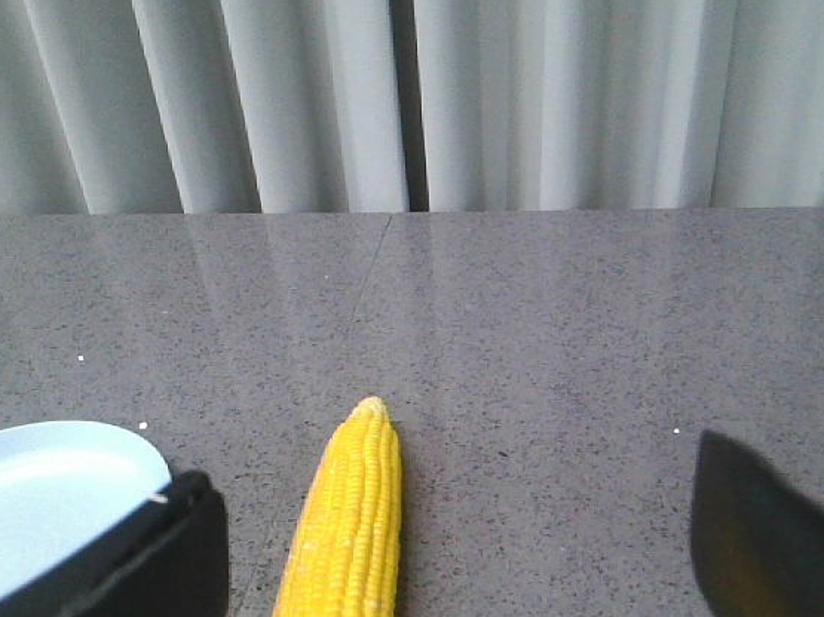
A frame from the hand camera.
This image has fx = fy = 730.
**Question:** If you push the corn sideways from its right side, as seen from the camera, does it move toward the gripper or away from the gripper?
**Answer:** away from the gripper

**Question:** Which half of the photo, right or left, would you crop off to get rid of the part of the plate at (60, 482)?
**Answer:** left

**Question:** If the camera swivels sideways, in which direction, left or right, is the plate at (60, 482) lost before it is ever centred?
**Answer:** right

